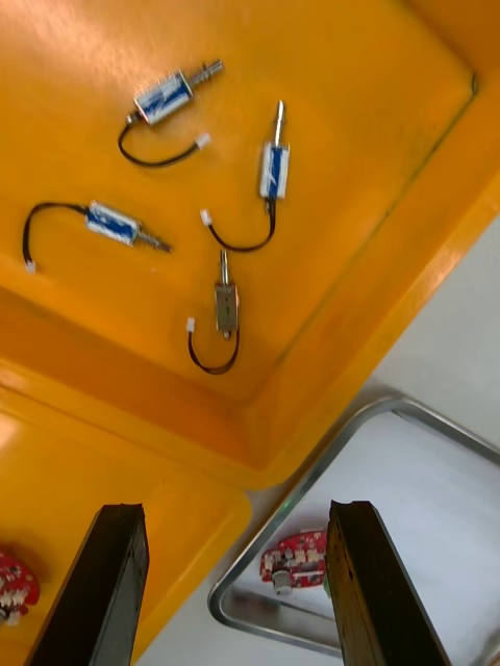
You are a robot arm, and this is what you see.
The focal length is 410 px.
1. Depth-wise, which is further back, point (305, 230) or point (48, 119)?
point (305, 230)
2. Depth-wise, which is further back, point (304, 486) or point (219, 322)?
point (304, 486)
3. Depth-wise, which is further back, point (21, 63) or point (239, 527)?
point (239, 527)
4. Point (92, 334) and point (21, 63): distance?
15.7 centimetres
